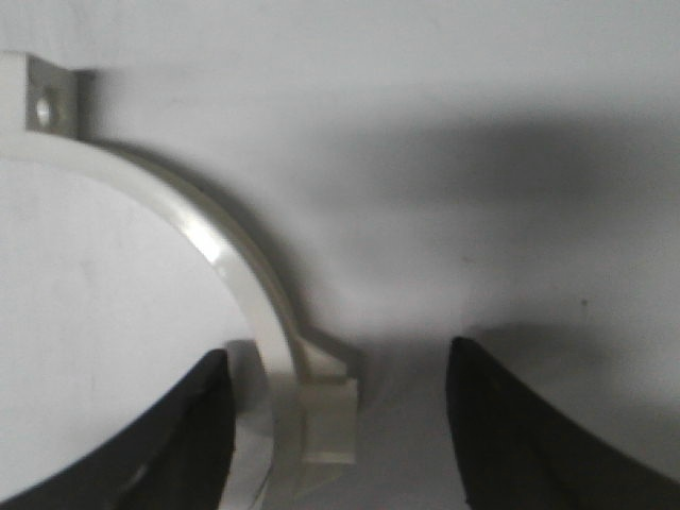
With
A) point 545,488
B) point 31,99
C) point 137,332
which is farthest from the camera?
point 137,332

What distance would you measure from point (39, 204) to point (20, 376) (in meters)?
0.042

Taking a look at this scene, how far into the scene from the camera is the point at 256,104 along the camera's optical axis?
12.4cm

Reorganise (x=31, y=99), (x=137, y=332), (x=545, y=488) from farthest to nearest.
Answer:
(x=137, y=332), (x=31, y=99), (x=545, y=488)

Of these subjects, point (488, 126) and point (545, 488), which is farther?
point (488, 126)

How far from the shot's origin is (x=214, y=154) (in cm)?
12.5

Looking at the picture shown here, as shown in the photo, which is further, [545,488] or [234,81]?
[234,81]

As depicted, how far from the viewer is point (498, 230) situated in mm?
126

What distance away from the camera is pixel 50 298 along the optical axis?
127 millimetres

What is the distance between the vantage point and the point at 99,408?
0.129 meters

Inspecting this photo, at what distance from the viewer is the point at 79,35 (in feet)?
0.403

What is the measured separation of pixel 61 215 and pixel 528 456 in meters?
0.112

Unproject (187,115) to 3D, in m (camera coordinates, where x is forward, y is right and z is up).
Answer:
(0.124, -0.035, 0.030)

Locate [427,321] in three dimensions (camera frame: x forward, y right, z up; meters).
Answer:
(0.128, 0.022, -0.019)

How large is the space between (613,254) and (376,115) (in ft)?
0.216

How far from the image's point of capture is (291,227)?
0.414ft

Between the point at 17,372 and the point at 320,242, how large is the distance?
8.0 centimetres

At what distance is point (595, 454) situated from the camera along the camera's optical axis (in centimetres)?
7.2

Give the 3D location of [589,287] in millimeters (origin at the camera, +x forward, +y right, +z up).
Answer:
(127, 61, -11)

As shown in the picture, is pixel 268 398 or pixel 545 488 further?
pixel 268 398

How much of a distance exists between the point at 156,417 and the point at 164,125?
6.9cm

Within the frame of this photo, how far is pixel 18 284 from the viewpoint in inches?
4.99
